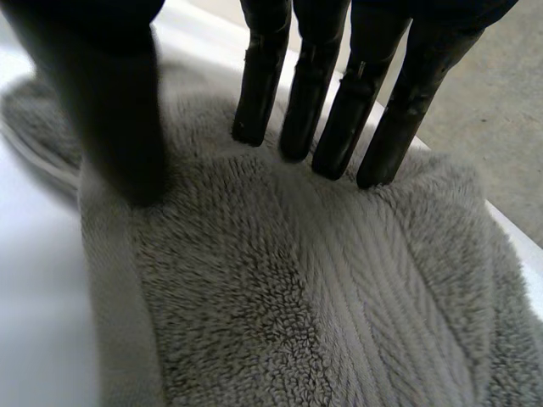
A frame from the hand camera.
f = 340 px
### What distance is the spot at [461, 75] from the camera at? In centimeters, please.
Around 65.2 cm.

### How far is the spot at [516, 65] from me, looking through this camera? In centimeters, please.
Around 58.1 cm.

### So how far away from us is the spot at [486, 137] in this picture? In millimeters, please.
Around 612 mm.

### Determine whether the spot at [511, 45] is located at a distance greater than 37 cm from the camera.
Yep.

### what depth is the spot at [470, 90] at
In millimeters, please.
Around 636 mm.

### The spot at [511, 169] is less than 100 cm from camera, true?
Yep.

